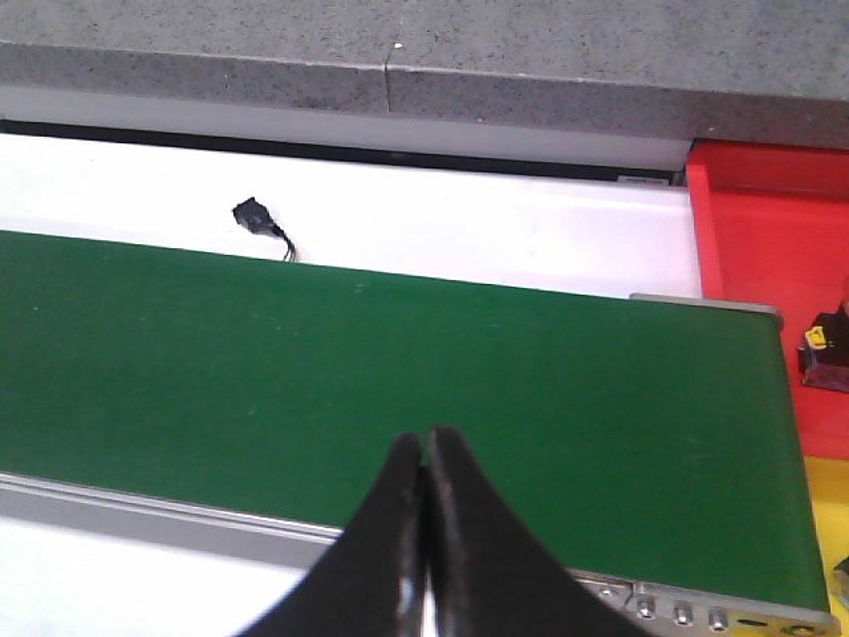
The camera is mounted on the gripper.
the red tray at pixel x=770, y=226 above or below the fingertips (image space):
above
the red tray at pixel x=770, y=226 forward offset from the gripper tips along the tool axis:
36.9 cm
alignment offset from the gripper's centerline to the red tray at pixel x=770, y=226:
24.7 cm right / 4.4 cm down
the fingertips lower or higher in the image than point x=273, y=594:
higher
